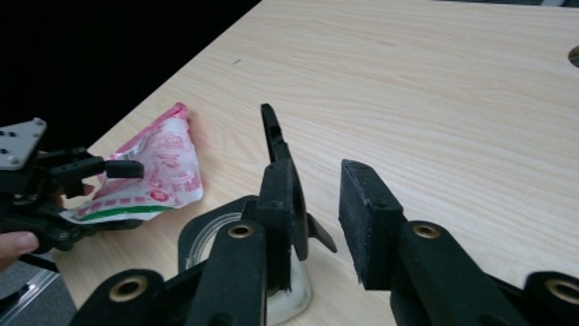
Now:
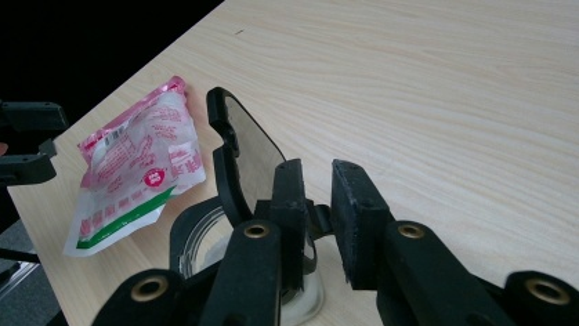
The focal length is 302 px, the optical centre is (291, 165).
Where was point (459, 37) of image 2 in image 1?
[430, 63]
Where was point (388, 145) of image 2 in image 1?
[368, 161]
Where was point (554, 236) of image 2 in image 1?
[506, 235]
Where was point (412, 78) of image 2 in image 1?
[389, 100]
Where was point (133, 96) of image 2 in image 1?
[141, 121]
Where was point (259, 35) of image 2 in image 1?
[254, 64]
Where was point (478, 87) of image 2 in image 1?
[446, 107]
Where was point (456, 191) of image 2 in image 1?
[425, 199]
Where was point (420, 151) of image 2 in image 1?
[395, 165]
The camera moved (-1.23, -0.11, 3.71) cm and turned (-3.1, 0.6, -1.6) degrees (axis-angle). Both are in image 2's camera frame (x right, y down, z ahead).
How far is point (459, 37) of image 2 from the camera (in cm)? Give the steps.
In image 1: (430, 63)
Lens distortion: small
Without the rotation = (430, 63) rotated by (3.1, -0.6, 1.6) degrees = (432, 49)
Disparity in x = 432 − 459 = -27 px
Pixels from centre = 432 − 291 = 141 px
Depth = (focal length × move right − pixels from centre × move ahead) / disparity = (302 × (-1.23) − 141 × 3.71) / (-27) = (-371.46 − 523.11) / (-27) = -894.57 / (-27) = 33.1 cm
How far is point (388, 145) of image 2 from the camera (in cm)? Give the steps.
In image 1: (368, 161)
Lens distortion: small
Without the rotation = (368, 161) rotated by (3.1, -0.6, 1.6) degrees = (365, 147)
Disparity in x = 365 − 388 = -23 px
Pixels from centre = 365 − 291 = 74 px
Depth = (focal length × move right − pixels from centre × move ahead) / disparity = (302 × (-1.23) − 74 × 3.71) / (-23) = (-371.46 − 274.54) / (-23) = -646 / (-23) = 28.1 cm
